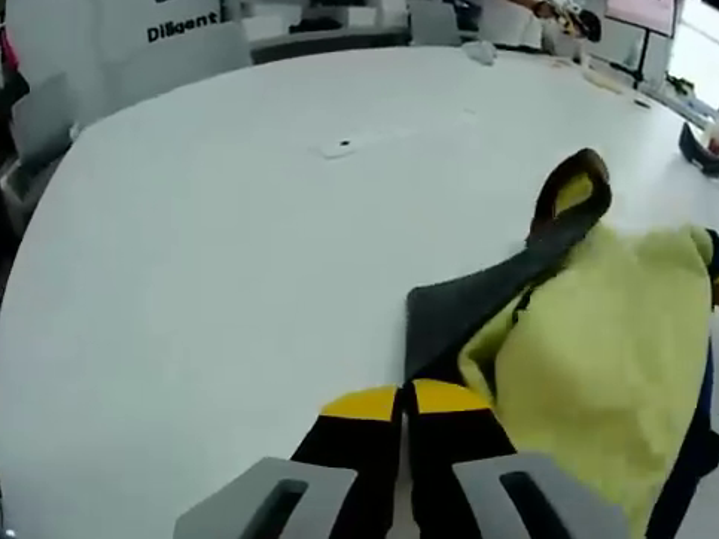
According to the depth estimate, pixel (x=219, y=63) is seventy-two centimetres from the camera.
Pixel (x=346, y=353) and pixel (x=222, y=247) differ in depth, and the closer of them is pixel (x=346, y=353).
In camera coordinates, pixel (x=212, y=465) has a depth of thirteen centimetres.
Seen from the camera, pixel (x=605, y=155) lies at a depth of thirty-six centimetres.
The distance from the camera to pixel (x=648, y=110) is seventy centimetres.
